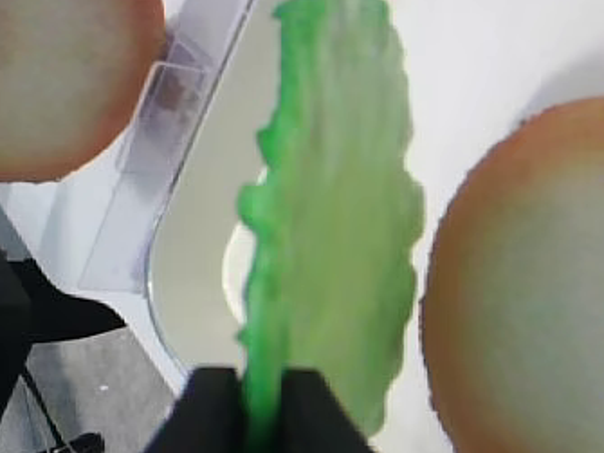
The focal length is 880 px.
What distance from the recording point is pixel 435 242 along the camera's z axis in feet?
0.699

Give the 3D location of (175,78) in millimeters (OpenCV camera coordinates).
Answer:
(-43, -51, 300)

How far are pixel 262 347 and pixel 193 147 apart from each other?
0.166 m

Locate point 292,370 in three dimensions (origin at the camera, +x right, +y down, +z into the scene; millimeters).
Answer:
(-1, 19, 116)

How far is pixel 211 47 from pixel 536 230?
15.2 centimetres

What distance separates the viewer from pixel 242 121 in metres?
0.270

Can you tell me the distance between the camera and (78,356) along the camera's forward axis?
7.010 ft

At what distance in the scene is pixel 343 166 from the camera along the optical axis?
13.4 centimetres

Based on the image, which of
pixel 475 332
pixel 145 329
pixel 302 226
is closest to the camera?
pixel 302 226

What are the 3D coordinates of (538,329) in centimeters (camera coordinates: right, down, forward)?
(5.1, 2.2, 19.3)

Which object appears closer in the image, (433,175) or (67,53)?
(433,175)

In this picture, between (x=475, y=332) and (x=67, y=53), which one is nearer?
(x=475, y=332)

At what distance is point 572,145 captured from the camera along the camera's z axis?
0.622ft

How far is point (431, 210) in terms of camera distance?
9.24 inches

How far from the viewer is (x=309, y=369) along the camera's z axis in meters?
0.118

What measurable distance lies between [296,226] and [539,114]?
0.098 m

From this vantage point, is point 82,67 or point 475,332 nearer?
point 475,332

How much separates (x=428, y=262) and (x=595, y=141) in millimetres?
61

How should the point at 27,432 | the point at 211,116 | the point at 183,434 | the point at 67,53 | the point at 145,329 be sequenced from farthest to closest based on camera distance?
the point at 27,432 → the point at 145,329 → the point at 67,53 → the point at 211,116 → the point at 183,434

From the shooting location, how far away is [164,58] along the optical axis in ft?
1.018

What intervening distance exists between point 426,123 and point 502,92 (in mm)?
23

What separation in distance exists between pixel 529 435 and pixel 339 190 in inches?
3.55

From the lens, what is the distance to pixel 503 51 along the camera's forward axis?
0.728ft
